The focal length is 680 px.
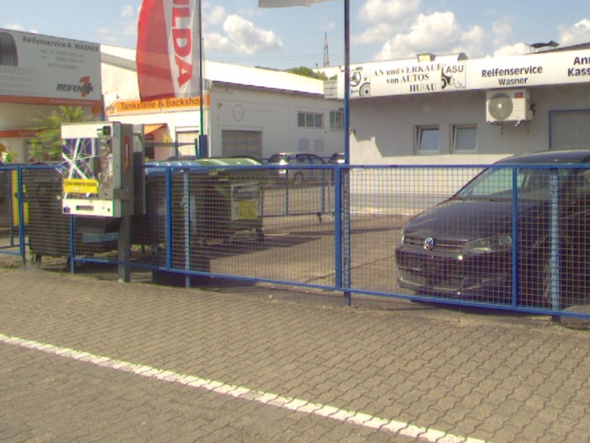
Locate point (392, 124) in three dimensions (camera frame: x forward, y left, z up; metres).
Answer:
(16.48, -2.42, 2.28)

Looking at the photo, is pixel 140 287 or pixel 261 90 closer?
pixel 140 287

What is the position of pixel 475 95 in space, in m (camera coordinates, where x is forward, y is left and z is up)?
(15.04, -4.15, 2.76)

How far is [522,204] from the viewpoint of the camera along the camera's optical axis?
547 centimetres

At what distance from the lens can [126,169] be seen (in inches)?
313

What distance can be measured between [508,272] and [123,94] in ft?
100

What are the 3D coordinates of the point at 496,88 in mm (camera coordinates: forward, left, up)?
(14021, -4327, 2743)

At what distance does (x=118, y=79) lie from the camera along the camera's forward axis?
33869 millimetres

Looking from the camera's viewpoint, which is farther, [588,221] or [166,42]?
[166,42]

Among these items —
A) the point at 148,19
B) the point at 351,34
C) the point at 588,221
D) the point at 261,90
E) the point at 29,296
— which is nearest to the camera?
the point at 588,221

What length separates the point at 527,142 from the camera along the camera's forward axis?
14455mm

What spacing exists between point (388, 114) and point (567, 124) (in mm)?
4430

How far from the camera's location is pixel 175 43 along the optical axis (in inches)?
507

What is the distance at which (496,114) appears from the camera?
1421cm

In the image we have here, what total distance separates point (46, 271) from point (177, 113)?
2280 centimetres

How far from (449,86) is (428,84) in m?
0.52

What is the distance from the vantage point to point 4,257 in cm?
1099

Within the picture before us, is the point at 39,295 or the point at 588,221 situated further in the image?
the point at 39,295

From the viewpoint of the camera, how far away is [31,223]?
30.8ft

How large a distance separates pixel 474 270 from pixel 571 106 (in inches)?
383

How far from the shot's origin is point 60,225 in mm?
9103

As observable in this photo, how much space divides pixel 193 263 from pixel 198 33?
22.0 feet

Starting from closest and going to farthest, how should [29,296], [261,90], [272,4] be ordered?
1. [272,4]
2. [29,296]
3. [261,90]
